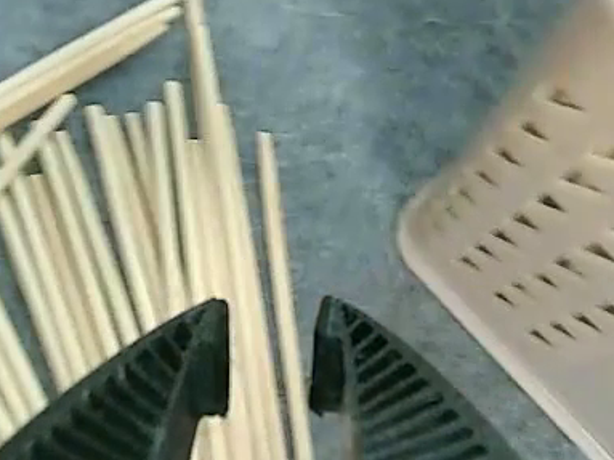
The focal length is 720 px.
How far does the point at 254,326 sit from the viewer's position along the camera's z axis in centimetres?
25.4

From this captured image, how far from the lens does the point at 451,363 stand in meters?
0.26

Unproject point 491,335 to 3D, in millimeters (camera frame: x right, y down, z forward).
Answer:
(65, 37, 261)

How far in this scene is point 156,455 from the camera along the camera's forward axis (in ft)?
0.30

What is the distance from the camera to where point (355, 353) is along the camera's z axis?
0.370 ft

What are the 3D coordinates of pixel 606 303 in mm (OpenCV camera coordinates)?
(76, 19, 190)

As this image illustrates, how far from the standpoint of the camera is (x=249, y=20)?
0.29 meters

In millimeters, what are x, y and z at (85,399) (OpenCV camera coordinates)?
(-31, 23, 101)

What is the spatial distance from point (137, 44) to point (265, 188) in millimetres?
75

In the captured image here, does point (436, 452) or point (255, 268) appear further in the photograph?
point (255, 268)

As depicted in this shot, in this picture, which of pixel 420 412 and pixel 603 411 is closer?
pixel 420 412

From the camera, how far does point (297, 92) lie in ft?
0.93

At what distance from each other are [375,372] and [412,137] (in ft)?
0.62

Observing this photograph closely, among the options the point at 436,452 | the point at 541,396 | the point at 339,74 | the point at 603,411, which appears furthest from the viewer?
the point at 339,74

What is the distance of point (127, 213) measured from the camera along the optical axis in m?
0.26

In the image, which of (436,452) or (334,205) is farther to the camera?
(334,205)

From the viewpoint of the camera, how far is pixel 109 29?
0.27 m

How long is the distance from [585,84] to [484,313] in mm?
126

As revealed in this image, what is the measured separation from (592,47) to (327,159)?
0.15m

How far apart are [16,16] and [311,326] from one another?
0.542 feet

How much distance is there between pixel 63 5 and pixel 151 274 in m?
0.12

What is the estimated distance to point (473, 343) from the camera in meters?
0.27

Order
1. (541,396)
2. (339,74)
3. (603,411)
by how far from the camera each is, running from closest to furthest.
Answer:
(603,411), (541,396), (339,74)
